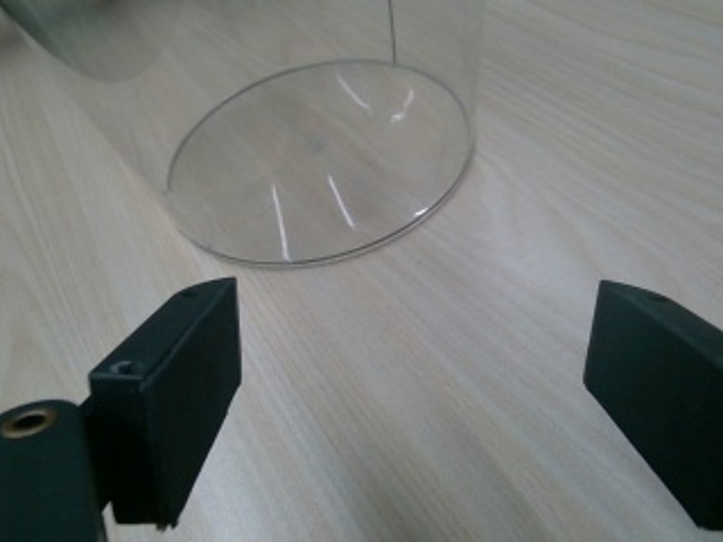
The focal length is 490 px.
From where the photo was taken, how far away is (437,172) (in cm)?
19.0

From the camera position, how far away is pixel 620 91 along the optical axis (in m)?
0.214

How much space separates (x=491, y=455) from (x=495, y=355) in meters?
0.030

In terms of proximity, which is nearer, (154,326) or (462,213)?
(154,326)

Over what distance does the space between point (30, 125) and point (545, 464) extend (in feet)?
1.026

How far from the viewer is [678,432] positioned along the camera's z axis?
0.242 ft

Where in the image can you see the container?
[324, 159]

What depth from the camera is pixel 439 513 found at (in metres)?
0.124

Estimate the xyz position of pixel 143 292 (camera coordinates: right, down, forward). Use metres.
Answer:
(-0.083, 0.008, 0.187)

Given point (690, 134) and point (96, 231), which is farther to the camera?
point (96, 231)

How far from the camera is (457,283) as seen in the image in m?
0.166

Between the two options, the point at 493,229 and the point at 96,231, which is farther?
the point at 96,231

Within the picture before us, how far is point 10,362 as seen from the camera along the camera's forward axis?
17.7cm

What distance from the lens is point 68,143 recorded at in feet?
0.858

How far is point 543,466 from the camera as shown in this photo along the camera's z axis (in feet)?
0.417

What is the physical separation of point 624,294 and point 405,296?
3.36 inches

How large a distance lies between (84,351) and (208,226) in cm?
6.2

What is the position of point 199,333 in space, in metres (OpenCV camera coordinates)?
(-0.026, 0.010, 0.078)
